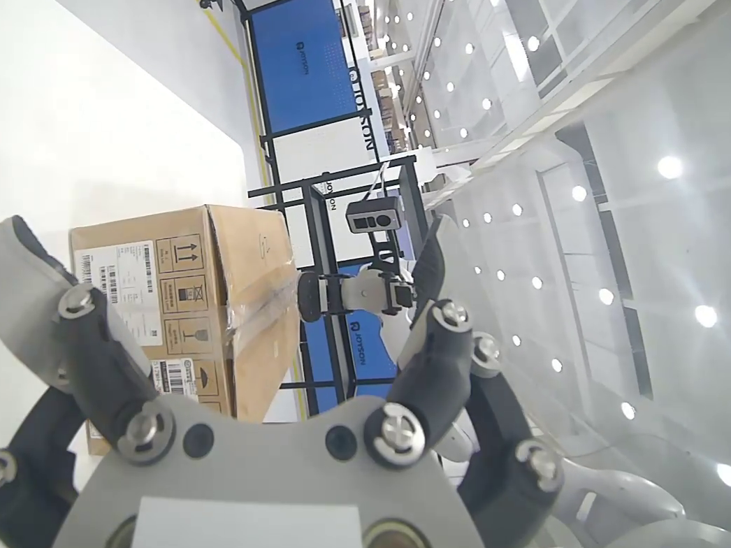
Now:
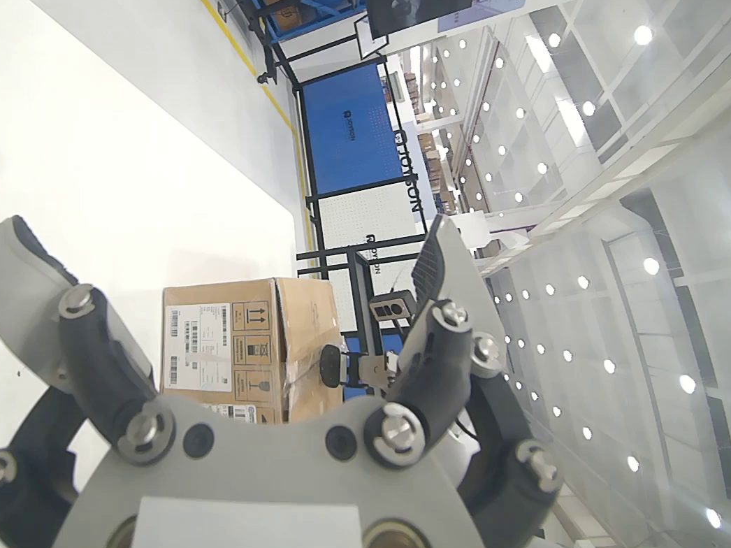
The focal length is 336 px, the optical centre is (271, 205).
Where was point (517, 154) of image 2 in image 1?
[464, 90]
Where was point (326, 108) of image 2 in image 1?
[278, 39]
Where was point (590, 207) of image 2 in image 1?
[528, 140]
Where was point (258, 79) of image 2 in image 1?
[200, 3]
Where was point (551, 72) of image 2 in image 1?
[500, 6]
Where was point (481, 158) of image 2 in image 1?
[431, 95]
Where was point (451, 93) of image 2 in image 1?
[403, 28]
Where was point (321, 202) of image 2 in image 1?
[275, 141]
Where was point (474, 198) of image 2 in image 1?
[422, 135]
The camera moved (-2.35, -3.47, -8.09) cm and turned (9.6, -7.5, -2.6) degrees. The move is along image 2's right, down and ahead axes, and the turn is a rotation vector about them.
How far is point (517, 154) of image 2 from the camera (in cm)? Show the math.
In image 1: (464, 90)
Lens distortion: too large to triangulate
Depth ~ 522.5 cm
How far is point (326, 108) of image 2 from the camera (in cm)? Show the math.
In image 1: (278, 39)
Lens distortion: small
Corrected for the turn = (278, 39) rotated by (-9.6, 7.5, 2.6) degrees = (327, 104)
Disparity in y = 104 - 108 = -4 px, too small to triangulate
Depth ~ 391.7 cm
